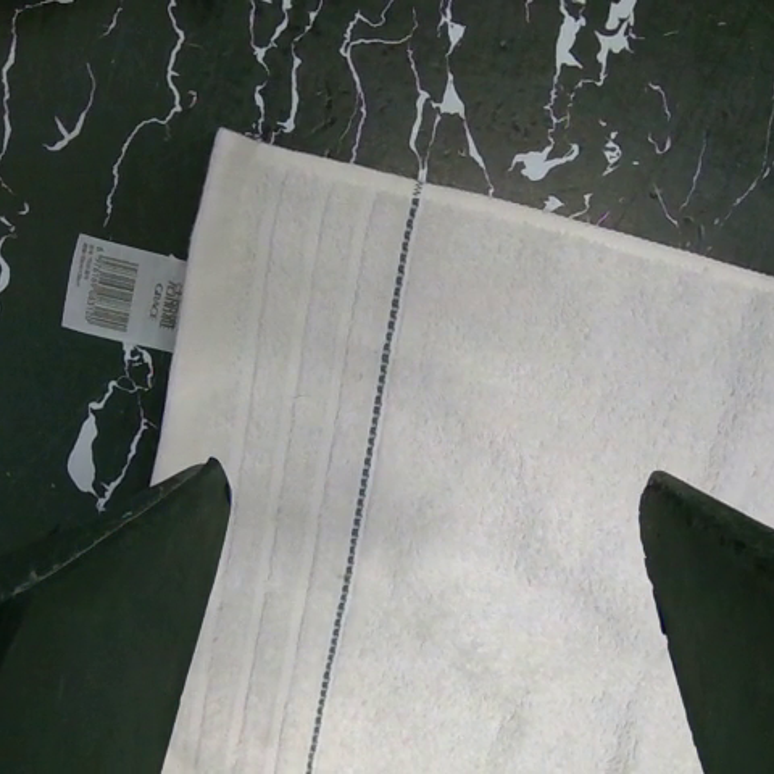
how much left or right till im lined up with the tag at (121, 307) Left: 3.9 in.
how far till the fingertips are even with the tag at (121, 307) 3.1 in.
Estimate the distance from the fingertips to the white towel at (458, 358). 3.8 in.
